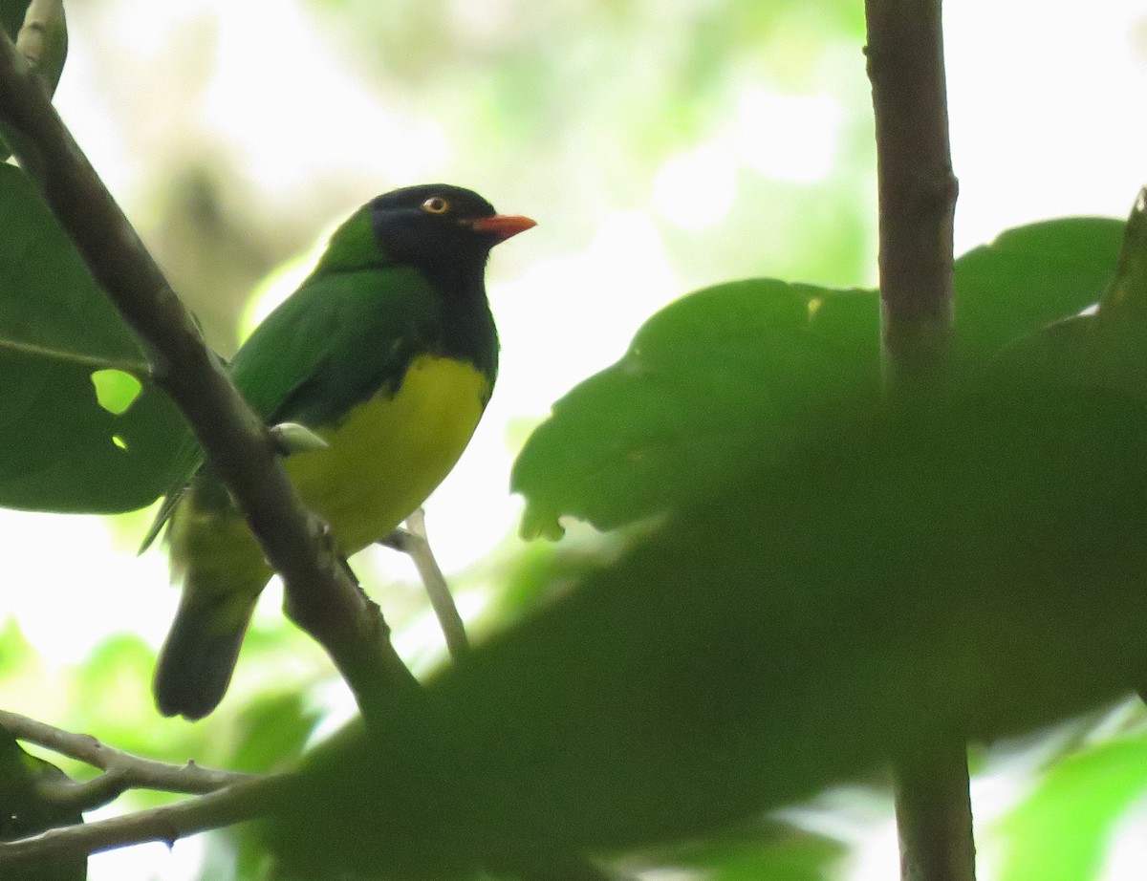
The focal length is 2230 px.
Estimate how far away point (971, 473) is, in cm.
23.0
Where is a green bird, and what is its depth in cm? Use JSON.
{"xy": [355, 395], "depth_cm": 56.4}
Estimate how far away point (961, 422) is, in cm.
23.0
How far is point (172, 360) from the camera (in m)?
0.350
